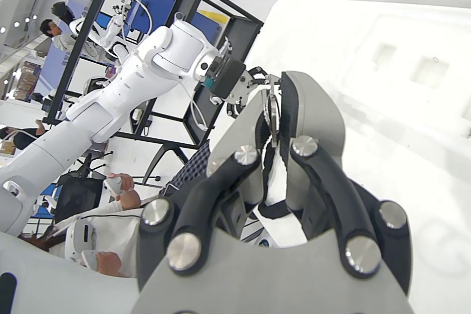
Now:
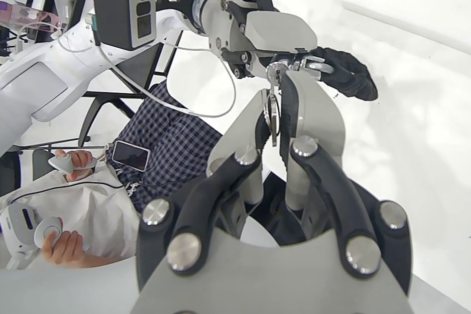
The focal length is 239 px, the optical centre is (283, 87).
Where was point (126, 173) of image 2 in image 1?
hidden
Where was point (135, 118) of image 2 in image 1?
[185, 166]
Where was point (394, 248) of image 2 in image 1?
on the gripper
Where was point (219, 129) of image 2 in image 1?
hidden
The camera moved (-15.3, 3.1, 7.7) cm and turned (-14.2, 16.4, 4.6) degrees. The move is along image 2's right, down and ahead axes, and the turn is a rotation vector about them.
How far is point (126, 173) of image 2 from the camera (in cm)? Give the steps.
In image 1: hidden, so can't triangulate
Estimated depth ≈ 75.9 cm
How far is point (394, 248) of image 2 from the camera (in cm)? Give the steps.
In image 1: it moves with the camera, so can't triangulate
Estimated depth ≈ 6.1 cm
